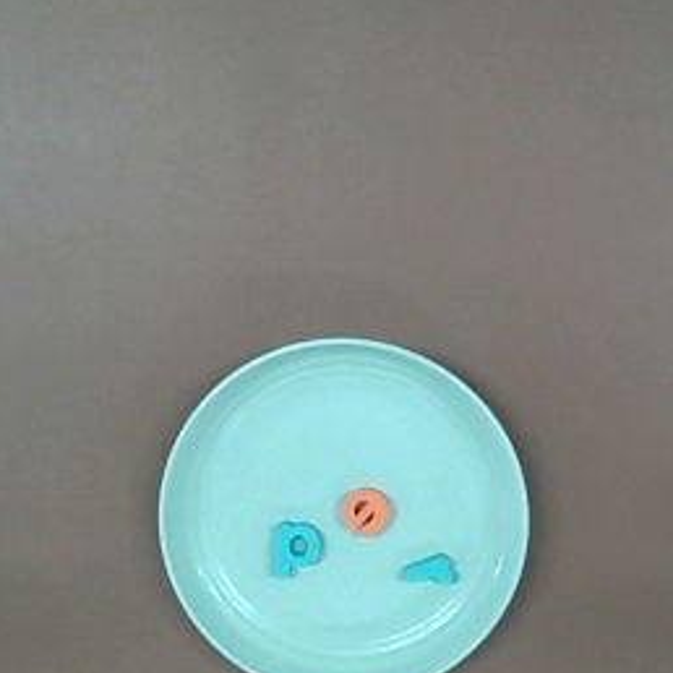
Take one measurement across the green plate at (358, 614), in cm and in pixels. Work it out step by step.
Real size ≈ 19.8 cm
Edge pixels: (160, 519), (528, 519)
Apparent size = 528 − 160 = 368 px
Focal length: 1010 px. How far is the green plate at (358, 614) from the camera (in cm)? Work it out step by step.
Distance = focal length × real size ÷ apparent size = 1010 × 19.8 ÷ 368 = 54.3 cm
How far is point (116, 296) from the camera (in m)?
0.56
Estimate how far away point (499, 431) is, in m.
0.53
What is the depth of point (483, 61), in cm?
53.7
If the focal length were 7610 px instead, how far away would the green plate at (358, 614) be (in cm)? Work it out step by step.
Distance = focal length × real size ÷ apparent size = 7610 × 19.8 ÷ 368 = 409.5 cm
